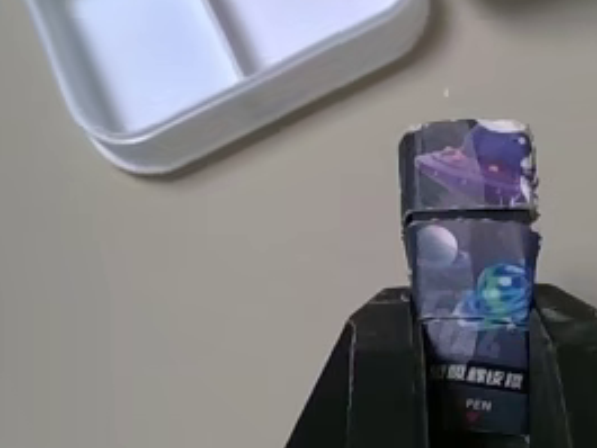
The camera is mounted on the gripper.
* **more distant of the point at (91, 230) / the small dark purple printed cylinder at (471, 271):** the point at (91, 230)
* **distance the point at (48, 169) to the small dark purple printed cylinder at (471, 271):** 13.9 centimeters
* **the point at (384, 82) distance from the point at (41, 160):** 8.6 centimeters
* **estimated depth of the point at (584, 419):** 8.9 centimeters
* **range the point at (584, 419) to the point at (314, 19):** 14.7 centimeters
